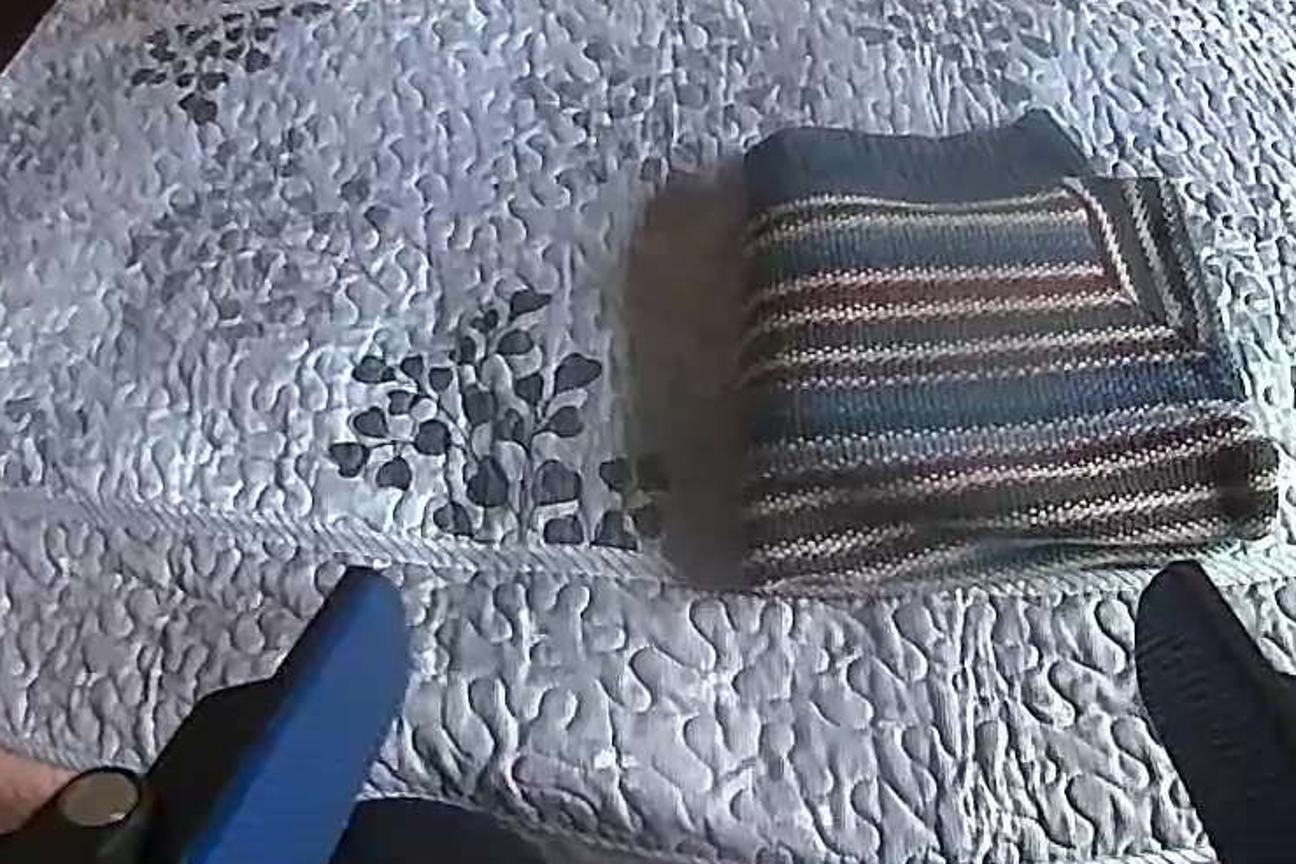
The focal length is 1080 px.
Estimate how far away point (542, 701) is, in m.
0.483
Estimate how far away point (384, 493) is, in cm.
56.9
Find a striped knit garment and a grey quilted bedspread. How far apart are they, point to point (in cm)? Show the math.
Striped knit garment: pixel (991, 363), depth: about 53.8 cm
Grey quilted bedspread: pixel (456, 179), depth: about 71.1 cm
Difference across the image: about 34.3 cm
Depth difference = 71.1 - 53.8 = 17.3 cm
Distance = sqrt(difference across the image^2 + depth difference^2) = sqrt(34.3^2 + 17.3^2) = 38.4 cm
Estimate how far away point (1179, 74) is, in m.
0.756
